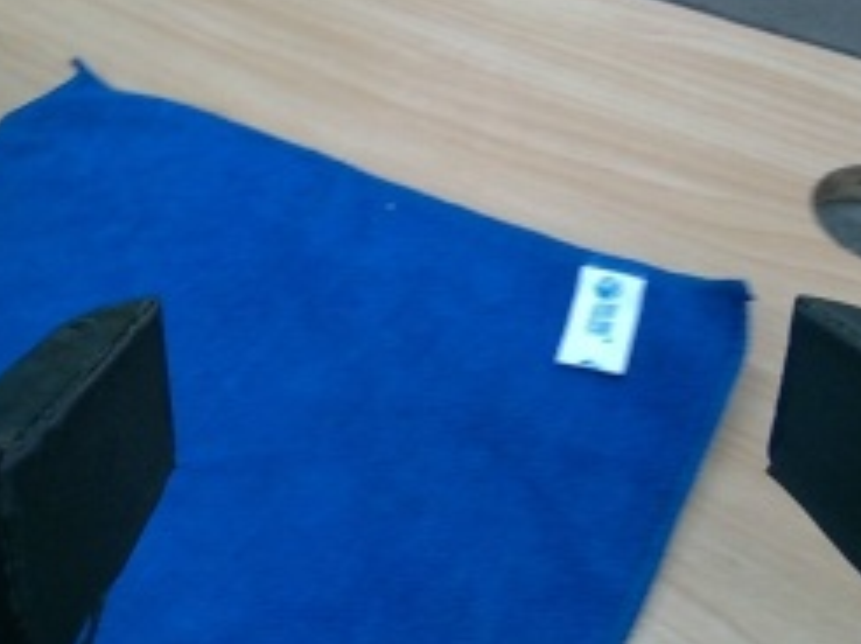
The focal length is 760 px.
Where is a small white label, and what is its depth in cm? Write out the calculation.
Position in the image: (603, 320)
Edge pixels: (568, 312), (636, 329)
Apparent size = √((636 - 568)² + (329 - 312)²) = 70 px
Physical size ≈ 2.1 cm
Depth = focal length · physical size / apparent size = 760 · 2.1 / 70 = 22.8 cm
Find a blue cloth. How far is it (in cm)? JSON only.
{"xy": [400, 544], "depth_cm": 20.3}
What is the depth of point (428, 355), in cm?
23.9
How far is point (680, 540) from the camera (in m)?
0.201
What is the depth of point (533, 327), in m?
0.243
